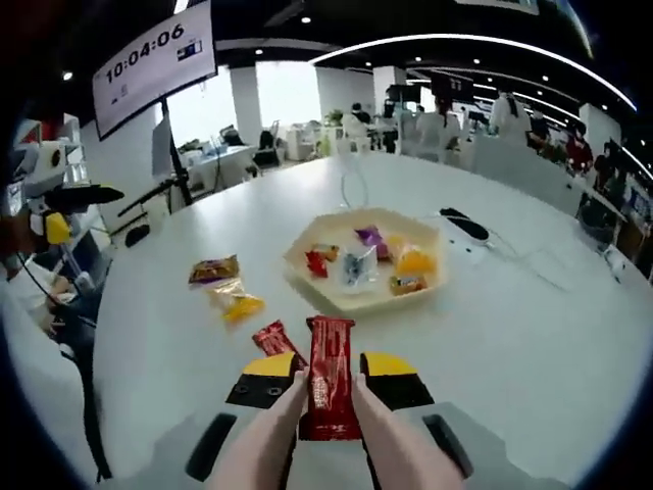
Question: Say the depth of the red snack bar near (330, 376). In mm, please.
Answer: about 108 mm

Question: What's the camera depth reading for pixel (229, 329)? In mm, please.
Answer: about 218 mm

Question: which is deeper pixel (306, 289) or pixel (225, 343)
Answer: pixel (306, 289)

Question: Quick one: pixel (382, 212) or pixel (404, 83), which is farther out from the camera?
Answer: pixel (404, 83)

